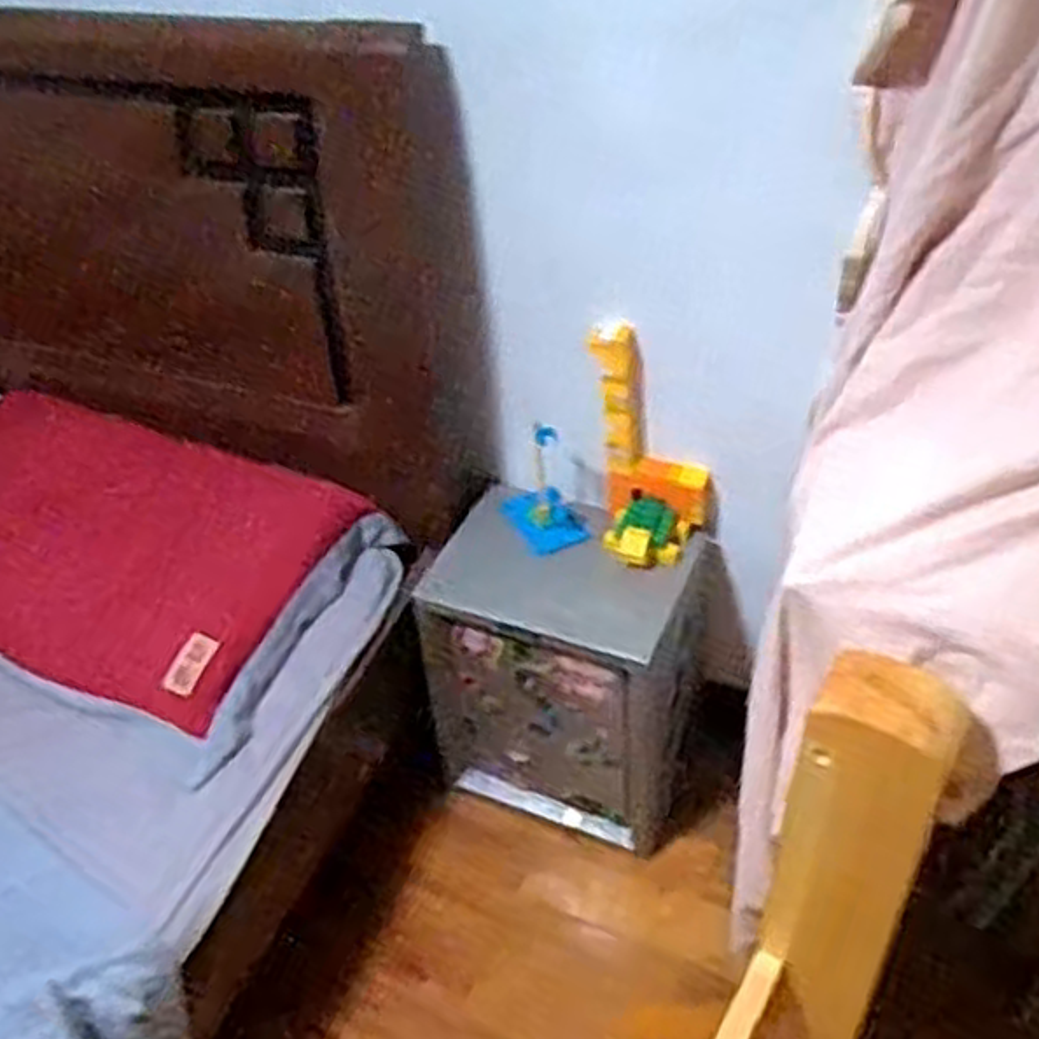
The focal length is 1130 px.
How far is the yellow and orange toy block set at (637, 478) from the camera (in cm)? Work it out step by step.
Edge pixels: (625, 320), (647, 569)
True size ≈ 31.3 cm
Size in the image = √((647 - 625)² + (569 - 320)²) = 250 px
Distance = focal length · true size / size in the image = 1130 · 31.3 / 250 = 141.5 cm
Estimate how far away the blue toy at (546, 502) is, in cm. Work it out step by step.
Edge pixels: (535, 425), (576, 546)
True size ≈ 16.8 cm
Size in the image = √((576 - 535)² + (546 - 425)²) = 128 px
Distance = focal length · true size / size in the image = 1130 · 16.8 / 128 = 148.3 cm
